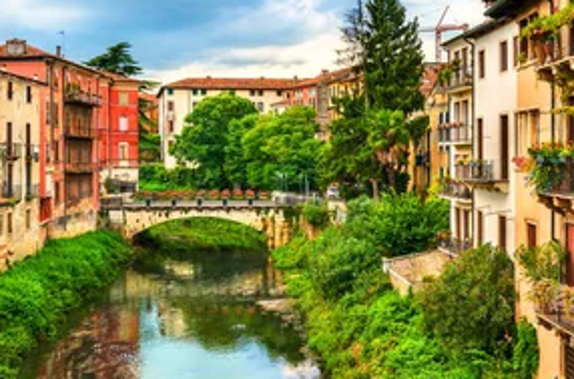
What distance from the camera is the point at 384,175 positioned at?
5107 centimetres

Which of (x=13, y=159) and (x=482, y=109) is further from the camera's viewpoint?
(x=13, y=159)

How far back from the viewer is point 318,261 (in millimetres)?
43697

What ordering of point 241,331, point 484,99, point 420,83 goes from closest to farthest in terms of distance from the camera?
point 484,99 < point 241,331 < point 420,83

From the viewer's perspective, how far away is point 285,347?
38.6m

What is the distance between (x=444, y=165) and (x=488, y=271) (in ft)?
67.6

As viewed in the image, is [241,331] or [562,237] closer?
[562,237]

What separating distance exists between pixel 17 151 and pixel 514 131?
3368 cm

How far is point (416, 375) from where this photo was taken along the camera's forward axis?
2433cm

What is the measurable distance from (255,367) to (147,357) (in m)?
5.04

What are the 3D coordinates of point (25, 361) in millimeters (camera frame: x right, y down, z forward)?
(-10583, 6967, 35443)

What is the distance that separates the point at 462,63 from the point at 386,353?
39.3 ft

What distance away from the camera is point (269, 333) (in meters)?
41.4

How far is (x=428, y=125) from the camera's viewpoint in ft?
159

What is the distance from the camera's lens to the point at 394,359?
87.6ft

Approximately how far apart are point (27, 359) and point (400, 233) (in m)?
17.0

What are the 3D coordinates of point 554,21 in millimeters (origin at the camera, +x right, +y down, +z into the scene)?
(5602, -3522, 17557)

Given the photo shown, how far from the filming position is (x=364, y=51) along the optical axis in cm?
5294

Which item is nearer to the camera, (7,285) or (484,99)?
(484,99)

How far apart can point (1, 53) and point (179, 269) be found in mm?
19418

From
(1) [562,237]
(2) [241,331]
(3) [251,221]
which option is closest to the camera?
(1) [562,237]

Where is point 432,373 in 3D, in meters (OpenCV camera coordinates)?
(4.00, 5.05, 23.54)

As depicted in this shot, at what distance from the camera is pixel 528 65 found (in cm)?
2022
